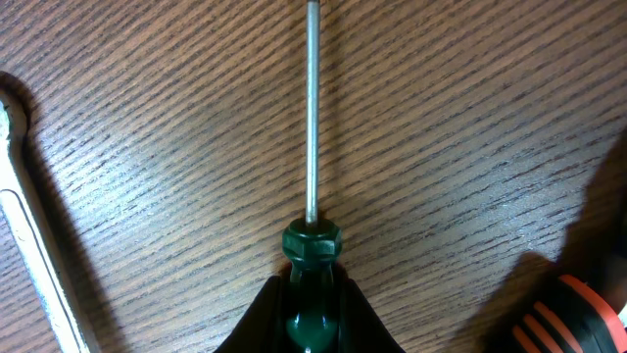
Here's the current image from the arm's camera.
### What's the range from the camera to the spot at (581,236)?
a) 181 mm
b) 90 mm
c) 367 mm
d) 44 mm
b

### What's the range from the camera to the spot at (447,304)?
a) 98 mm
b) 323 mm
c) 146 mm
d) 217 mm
a

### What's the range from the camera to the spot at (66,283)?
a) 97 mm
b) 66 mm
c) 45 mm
a

